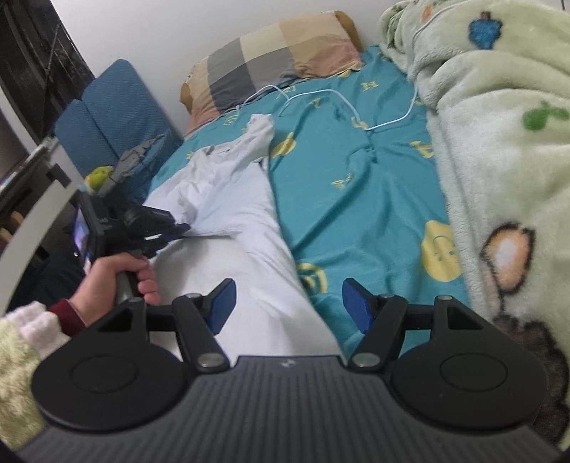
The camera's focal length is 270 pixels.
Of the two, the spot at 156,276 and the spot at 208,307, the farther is the spot at 156,276.
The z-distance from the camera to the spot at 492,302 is 0.13 m.
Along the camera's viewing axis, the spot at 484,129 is 0.16 m out.
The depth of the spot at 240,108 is 0.86 m.
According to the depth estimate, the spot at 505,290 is 0.12 m from the camera.
